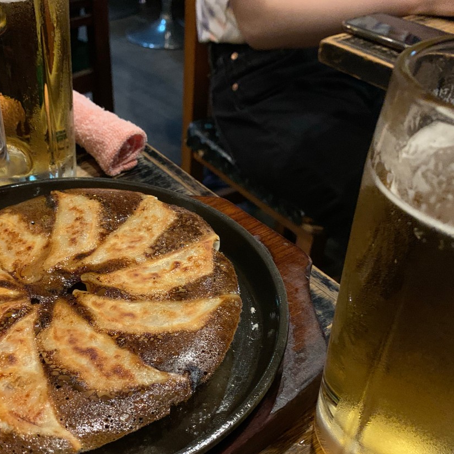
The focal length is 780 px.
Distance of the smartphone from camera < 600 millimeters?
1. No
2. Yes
1.
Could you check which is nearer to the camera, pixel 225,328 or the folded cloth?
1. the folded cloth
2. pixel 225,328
2.
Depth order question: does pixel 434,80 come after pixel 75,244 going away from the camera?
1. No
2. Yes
1.
